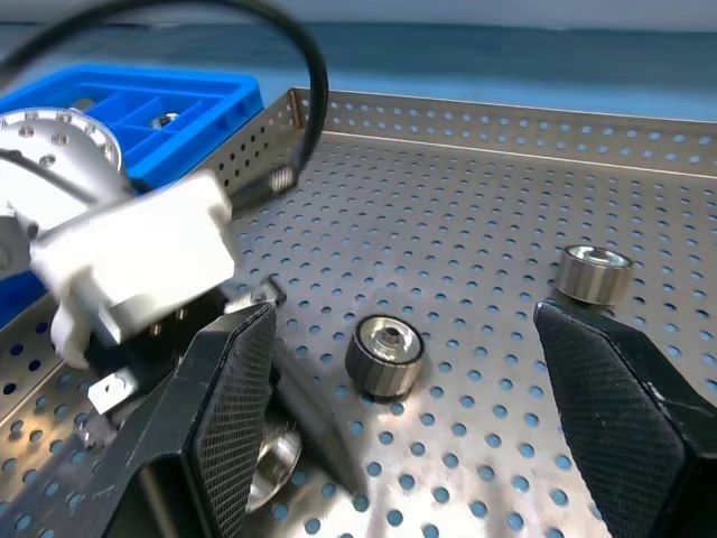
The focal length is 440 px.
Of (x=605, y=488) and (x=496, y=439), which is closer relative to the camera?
(x=605, y=488)

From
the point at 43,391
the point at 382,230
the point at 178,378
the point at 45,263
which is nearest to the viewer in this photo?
the point at 178,378

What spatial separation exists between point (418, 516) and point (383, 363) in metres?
0.06

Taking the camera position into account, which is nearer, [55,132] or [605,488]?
[605,488]

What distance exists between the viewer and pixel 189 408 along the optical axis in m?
0.06

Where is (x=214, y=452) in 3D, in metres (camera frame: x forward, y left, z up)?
(0.064, 0.020, -0.027)

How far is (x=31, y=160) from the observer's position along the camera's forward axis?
0.17 m

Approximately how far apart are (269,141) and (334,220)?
0.12 metres

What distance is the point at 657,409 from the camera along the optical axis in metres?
0.06

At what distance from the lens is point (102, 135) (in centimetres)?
19.7

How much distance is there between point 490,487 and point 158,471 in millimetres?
170

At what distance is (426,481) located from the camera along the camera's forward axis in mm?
191

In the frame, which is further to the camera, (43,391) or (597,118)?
(597,118)

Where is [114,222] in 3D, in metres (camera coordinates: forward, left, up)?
(0.120, 0.064, 0.013)

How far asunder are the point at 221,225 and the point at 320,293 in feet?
0.48

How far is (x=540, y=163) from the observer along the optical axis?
364 millimetres

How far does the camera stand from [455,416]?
0.690 feet

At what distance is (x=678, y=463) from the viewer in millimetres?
58

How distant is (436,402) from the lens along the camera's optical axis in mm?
216

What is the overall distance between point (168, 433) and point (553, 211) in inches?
12.42

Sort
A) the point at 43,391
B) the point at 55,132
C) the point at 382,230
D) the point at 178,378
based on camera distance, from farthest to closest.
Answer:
the point at 382,230
the point at 43,391
the point at 55,132
the point at 178,378

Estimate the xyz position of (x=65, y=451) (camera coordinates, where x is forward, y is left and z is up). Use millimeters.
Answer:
(211, 137, -88)

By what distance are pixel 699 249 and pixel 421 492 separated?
0.24 m
